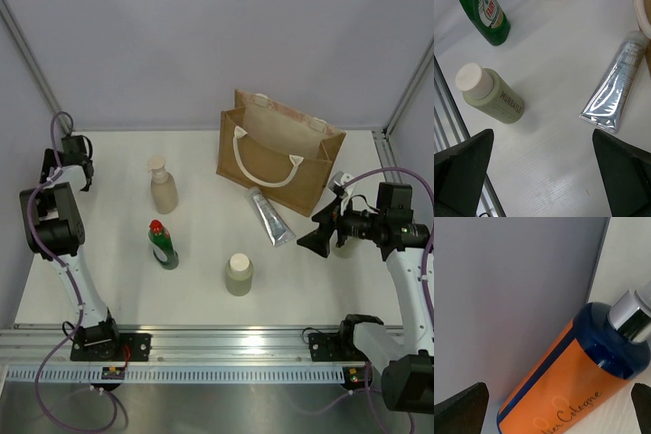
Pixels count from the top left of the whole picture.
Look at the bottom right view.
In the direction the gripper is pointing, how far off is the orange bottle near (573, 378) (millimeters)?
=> 8 millimeters
